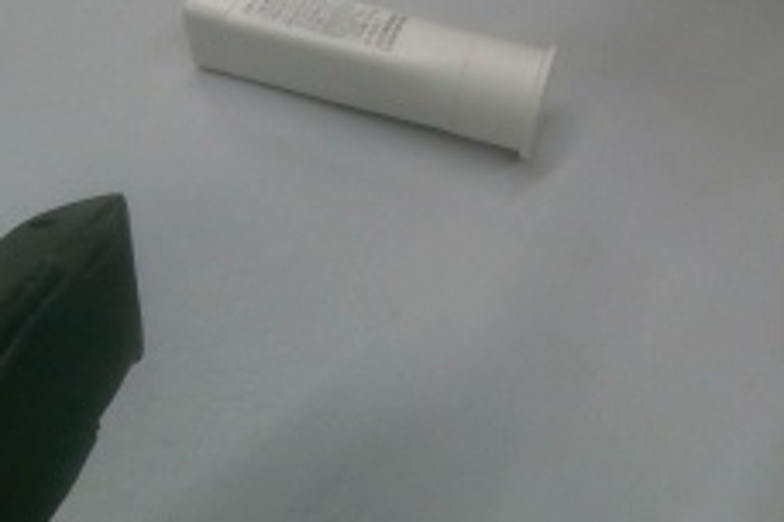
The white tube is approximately 24 mm in width.
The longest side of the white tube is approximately 88 mm.
